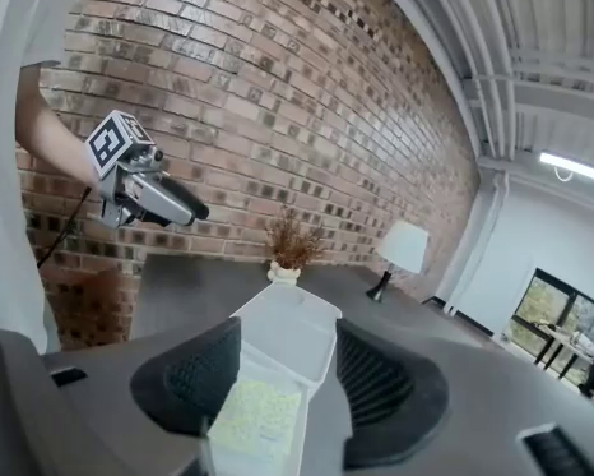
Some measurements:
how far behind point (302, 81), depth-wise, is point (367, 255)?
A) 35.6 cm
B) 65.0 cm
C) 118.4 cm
B
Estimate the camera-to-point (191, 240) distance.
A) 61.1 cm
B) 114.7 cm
A
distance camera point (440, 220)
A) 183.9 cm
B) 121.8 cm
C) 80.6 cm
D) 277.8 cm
A
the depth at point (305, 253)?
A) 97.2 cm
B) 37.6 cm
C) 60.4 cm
C
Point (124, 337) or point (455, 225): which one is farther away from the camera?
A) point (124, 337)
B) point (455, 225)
B
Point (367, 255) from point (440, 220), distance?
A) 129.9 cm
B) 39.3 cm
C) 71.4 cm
A
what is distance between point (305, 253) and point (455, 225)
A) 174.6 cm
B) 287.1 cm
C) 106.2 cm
B
